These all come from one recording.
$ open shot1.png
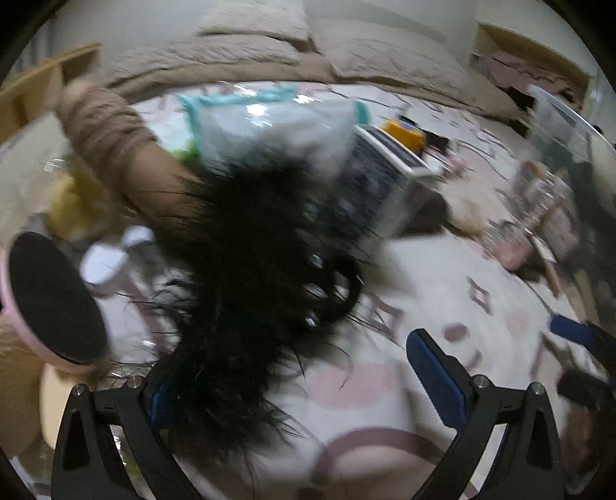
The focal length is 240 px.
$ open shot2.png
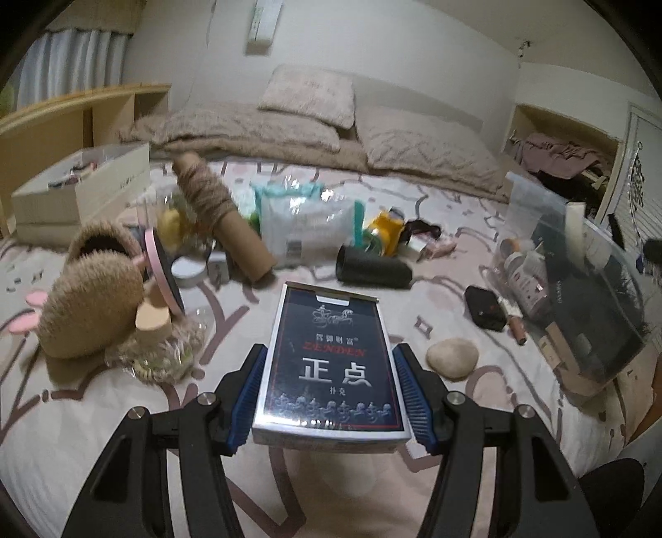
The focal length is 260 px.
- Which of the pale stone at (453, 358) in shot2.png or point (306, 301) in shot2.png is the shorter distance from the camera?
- Closer: point (306, 301) in shot2.png
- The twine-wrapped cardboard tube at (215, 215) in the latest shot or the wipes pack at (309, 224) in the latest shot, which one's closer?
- The closer one is the twine-wrapped cardboard tube.
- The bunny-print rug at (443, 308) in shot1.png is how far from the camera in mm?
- Depth: 149 mm.
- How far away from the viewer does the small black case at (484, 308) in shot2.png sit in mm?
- The small black case at (484, 308) in shot2.png sits about 314 mm away.
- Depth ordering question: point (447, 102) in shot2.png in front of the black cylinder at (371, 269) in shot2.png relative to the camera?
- no
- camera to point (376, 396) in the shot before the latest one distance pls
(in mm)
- Roughly 112 mm.
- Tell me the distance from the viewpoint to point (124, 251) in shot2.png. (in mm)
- Approximately 211 mm.
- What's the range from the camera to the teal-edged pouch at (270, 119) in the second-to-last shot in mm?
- The depth is 153 mm.
